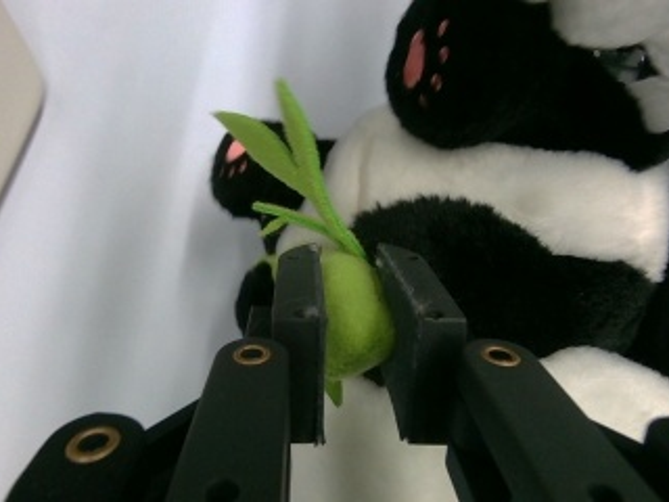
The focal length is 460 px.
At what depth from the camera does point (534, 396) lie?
64mm

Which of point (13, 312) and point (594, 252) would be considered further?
point (13, 312)

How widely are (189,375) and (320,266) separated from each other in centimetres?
14.8

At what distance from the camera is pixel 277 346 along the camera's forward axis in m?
0.073

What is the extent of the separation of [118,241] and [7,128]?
79 millimetres

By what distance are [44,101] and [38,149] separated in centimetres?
3.3

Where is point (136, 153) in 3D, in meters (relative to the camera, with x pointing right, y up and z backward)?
(-0.113, 0.056, -0.253)

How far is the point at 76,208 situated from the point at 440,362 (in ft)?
0.747

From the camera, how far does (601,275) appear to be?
0.447 feet

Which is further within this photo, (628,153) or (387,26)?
(387,26)

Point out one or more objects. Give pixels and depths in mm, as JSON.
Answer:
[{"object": "stuffed green stem", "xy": [356, 314], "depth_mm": 92}]

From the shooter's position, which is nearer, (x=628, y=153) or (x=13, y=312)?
(x=628, y=153)

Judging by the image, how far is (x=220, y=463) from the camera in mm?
49

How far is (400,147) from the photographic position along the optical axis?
0.155m

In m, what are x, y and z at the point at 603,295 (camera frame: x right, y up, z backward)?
(0.078, -0.013, -0.136)

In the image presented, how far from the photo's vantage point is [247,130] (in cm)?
14.8

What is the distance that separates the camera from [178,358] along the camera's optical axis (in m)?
0.218

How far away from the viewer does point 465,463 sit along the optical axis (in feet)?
0.237
